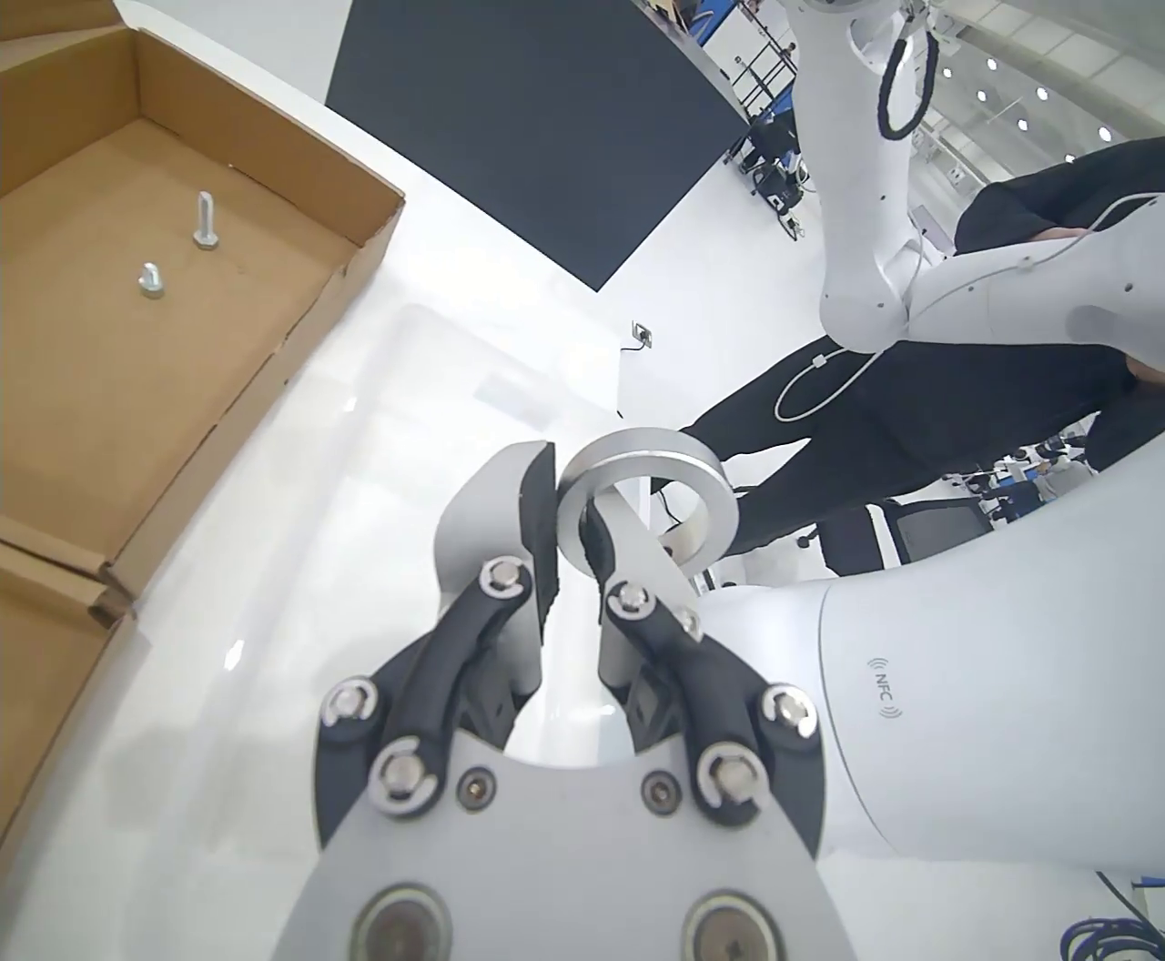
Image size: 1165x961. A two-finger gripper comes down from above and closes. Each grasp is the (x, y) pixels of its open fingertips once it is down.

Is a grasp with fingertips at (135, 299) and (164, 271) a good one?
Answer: Yes

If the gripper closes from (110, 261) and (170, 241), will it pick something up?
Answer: No

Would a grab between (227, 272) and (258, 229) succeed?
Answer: No

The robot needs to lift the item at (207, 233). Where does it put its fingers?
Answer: [[190, 205], [221, 261]]

